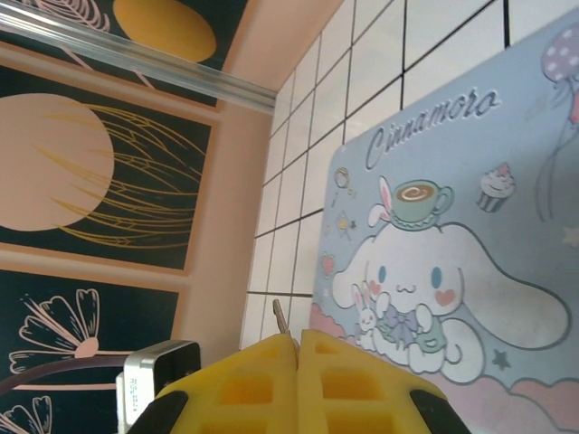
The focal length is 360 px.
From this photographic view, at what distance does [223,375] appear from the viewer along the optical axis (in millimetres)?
70

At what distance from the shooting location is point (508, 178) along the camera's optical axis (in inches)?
4.54

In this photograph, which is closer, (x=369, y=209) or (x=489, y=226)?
(x=489, y=226)

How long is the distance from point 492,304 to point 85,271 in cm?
66.6

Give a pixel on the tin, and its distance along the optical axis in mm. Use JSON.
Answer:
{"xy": [452, 271], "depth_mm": 130}

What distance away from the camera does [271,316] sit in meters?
0.502

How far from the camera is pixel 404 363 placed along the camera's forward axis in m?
0.144

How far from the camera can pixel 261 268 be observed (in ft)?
1.943

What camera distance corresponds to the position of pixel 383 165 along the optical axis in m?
0.185

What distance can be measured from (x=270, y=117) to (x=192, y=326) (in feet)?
1.523

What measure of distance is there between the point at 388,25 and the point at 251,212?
45.8cm

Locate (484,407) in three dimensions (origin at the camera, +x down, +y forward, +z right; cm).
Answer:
(5.8, 10.9, 6.0)

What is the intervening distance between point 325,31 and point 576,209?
52.3cm

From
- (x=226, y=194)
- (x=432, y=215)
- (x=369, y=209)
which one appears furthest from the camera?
(x=226, y=194)

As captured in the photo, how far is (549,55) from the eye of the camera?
0.110 m

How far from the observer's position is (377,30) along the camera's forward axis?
0.379m

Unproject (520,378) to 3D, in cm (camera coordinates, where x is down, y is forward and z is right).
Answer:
(4.5, 10.1, 6.6)

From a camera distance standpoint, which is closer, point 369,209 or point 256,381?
point 256,381
